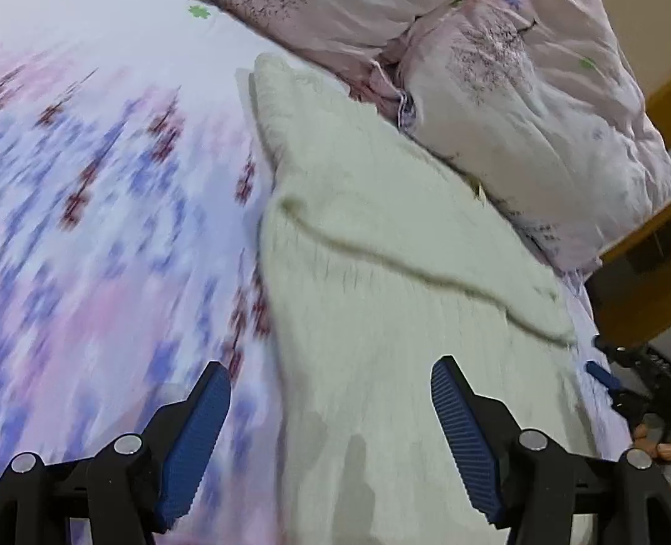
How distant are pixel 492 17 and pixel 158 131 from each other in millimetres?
406

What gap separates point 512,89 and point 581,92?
0.391 feet

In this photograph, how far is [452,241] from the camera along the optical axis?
13.43 inches

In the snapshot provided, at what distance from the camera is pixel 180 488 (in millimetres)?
69

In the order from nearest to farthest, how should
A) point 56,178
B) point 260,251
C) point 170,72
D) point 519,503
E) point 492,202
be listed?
point 519,503 < point 56,178 < point 260,251 < point 170,72 < point 492,202

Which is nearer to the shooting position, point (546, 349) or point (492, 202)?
point (546, 349)

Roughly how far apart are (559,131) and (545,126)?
2.5 cm

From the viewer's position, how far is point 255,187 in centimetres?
21.5

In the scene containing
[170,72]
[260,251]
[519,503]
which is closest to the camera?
[519,503]

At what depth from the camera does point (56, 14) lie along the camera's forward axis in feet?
0.572

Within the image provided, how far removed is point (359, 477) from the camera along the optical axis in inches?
5.93

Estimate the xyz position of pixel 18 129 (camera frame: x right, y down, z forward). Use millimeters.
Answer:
(-143, -64, 122)

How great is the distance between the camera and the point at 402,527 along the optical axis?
146 millimetres

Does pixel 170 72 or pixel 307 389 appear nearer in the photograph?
pixel 307 389

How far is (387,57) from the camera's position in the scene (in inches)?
17.29

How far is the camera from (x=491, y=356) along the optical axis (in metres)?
0.279

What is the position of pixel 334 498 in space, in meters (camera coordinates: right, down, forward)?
(0.000, 0.091, 0.137)

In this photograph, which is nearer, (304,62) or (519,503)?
(519,503)

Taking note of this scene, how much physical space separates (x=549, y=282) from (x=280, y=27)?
0.467 metres

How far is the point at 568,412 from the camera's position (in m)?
0.342

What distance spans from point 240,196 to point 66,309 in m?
0.115

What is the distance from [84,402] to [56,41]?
0.218m

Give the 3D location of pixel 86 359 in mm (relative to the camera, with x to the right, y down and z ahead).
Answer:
(-82, 29, 107)
